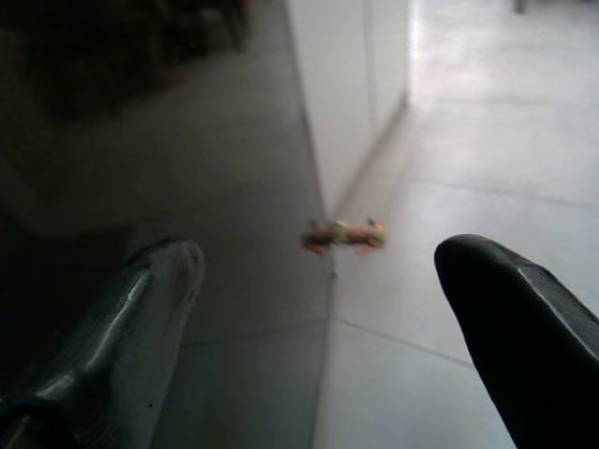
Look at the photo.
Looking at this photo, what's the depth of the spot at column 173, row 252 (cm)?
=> 9.1 cm.
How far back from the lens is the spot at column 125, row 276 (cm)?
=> 7.4 cm.
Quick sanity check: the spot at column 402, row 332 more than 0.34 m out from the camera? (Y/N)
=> Y.
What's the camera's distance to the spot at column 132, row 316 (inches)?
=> 2.6 in.
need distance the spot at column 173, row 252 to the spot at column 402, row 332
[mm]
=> 828 mm.
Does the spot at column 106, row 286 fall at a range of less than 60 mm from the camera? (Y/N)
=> N.
